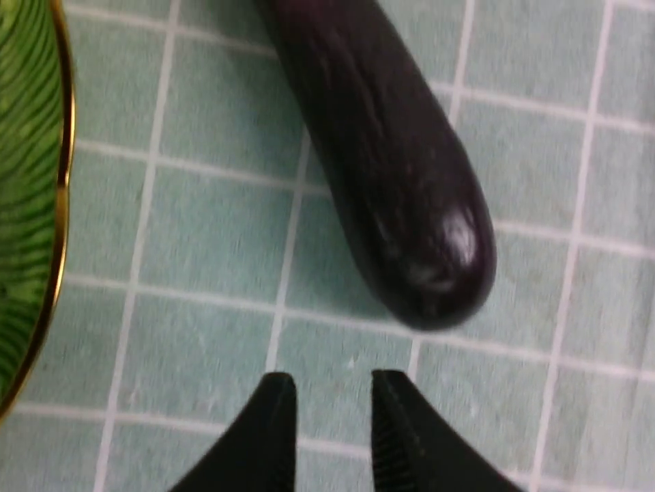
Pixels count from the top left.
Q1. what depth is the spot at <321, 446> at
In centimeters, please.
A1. 20.3 cm

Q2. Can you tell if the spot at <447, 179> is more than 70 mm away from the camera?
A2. Yes

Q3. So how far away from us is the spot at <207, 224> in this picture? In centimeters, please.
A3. 19.9 cm

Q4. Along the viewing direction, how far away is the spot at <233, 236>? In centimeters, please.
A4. 20.0 cm

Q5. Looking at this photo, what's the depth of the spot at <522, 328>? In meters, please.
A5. 0.211 m

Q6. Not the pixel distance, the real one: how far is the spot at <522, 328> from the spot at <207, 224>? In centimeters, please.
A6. 11.1 cm

